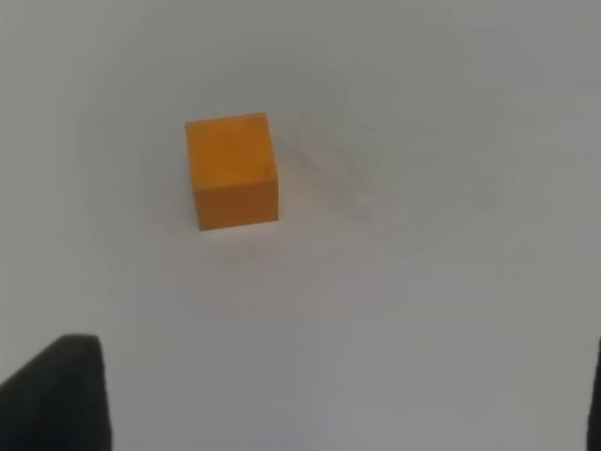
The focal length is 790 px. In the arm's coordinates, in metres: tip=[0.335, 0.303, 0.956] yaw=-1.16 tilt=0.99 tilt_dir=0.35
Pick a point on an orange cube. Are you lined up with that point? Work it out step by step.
Orange cube: at (230, 149)
Spot straight below the gripper: below the image
Error right in the image ≈ -0.034 m
Error up in the image ≈ 0.165 m
Image right, in the arm's axes = (cos(yaw), sin(yaw)) = (cos(-1.16), sin(-1.16)) = (0.399, -0.917)
Image up, in the arm's axes = (-sin(yaw), cos(yaw)) = (0.917, 0.399)
Move = error right · image right + error up · image up = -0.034 · (0.399, -0.917) + 0.165 · (0.917, 0.399) = (0.138, 0.097) m
New position = tip + move = (0.335, 0.303) + (0.138, 0.097) = (0.473, 0.400) m
Length of the move = √(0.138² + 0.097²) = 0.169 m
Lined up (within 0.02 m)? 0.169 ≥ 0.02, so no
